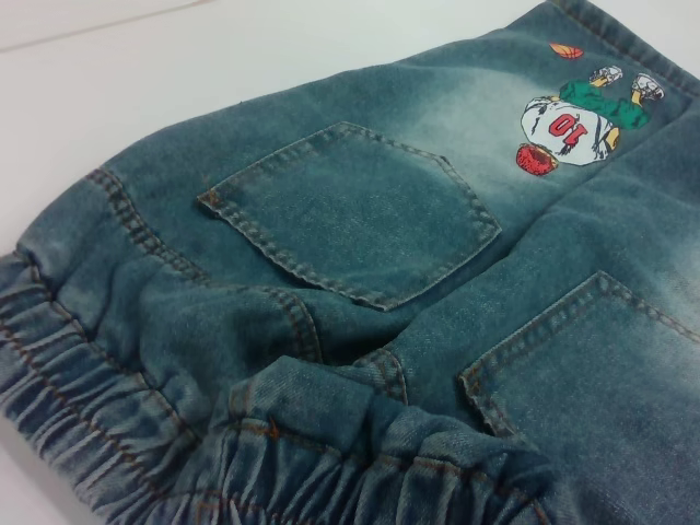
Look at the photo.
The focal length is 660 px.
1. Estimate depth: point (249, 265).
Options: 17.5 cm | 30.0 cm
30.0 cm
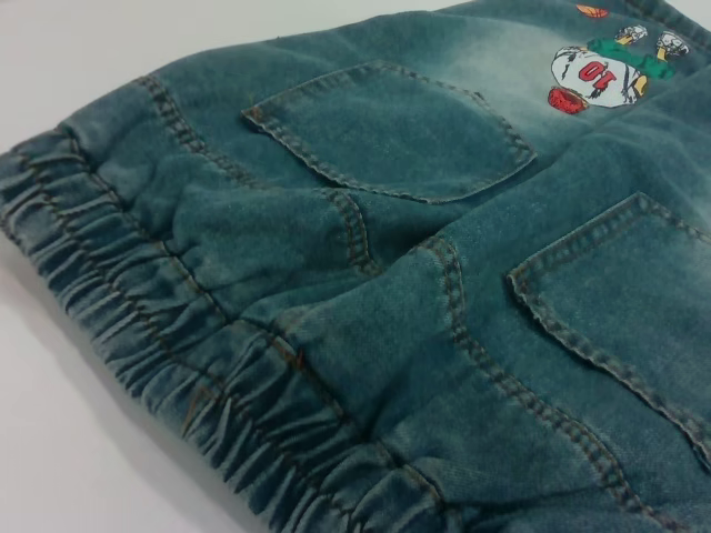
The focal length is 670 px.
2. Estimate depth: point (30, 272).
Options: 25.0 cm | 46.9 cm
25.0 cm
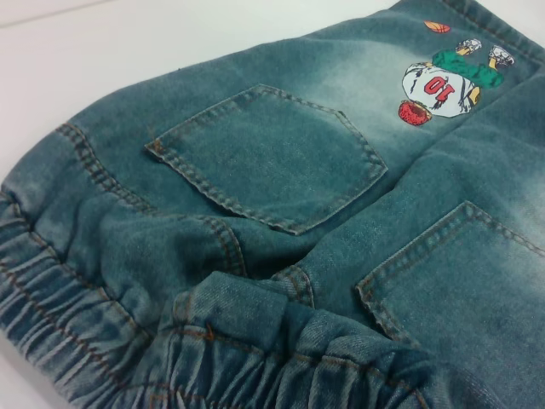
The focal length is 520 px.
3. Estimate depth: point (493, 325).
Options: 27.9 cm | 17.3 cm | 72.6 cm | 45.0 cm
27.9 cm
